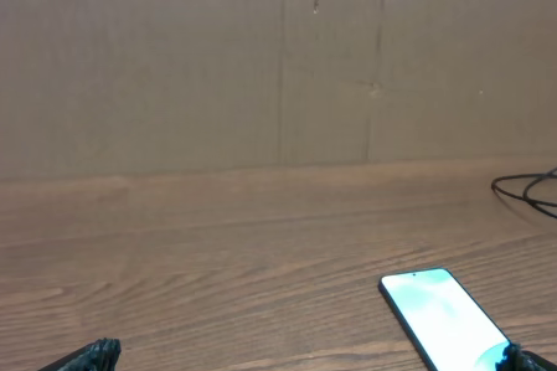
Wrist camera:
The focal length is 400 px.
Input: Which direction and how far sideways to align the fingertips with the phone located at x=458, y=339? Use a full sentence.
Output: With respect to the gripper tips, the lateral displacement of the phone located at x=458, y=339 is 11.6 cm to the right.
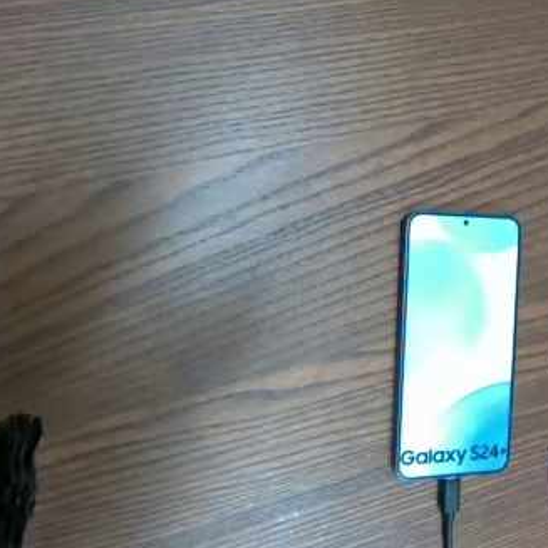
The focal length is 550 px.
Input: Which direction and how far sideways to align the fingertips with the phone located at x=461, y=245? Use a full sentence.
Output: With respect to the gripper tips, the lateral displacement of the phone located at x=461, y=245 is 9.3 cm to the right.
